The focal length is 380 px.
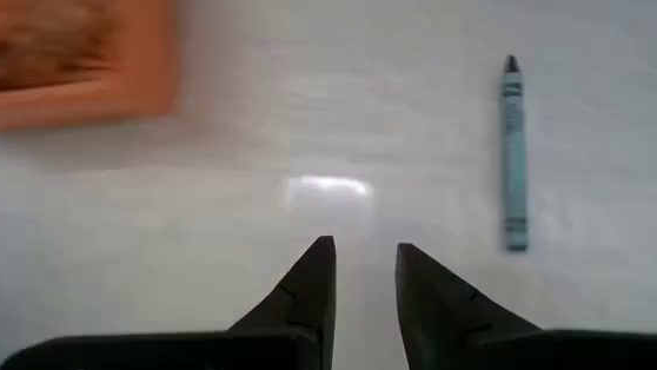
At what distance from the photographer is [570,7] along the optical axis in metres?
0.195

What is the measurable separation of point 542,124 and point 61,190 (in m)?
0.268

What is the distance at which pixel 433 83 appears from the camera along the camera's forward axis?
0.656 feet

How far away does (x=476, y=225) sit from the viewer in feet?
0.601

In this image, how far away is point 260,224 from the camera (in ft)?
0.661

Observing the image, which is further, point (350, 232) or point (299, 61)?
point (299, 61)

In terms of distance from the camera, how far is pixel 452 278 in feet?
0.262

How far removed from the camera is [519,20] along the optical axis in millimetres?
198

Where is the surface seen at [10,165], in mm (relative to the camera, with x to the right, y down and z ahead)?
(-198, -12, 235)

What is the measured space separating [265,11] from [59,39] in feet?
0.402

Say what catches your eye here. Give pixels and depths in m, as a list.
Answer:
- orange basket [57, 52]: 0.225 m
- single teal-blue crayon [515, 152]: 0.186 m

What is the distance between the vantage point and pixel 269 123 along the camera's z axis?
212mm

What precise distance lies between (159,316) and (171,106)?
0.380 feet

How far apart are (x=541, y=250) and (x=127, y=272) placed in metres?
0.213

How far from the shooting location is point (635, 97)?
0.596 ft

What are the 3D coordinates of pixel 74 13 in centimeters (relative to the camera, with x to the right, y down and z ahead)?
(-14.9, -10.1, 22.5)

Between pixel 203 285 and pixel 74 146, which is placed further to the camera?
pixel 74 146

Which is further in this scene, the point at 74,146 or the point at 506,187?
the point at 74,146
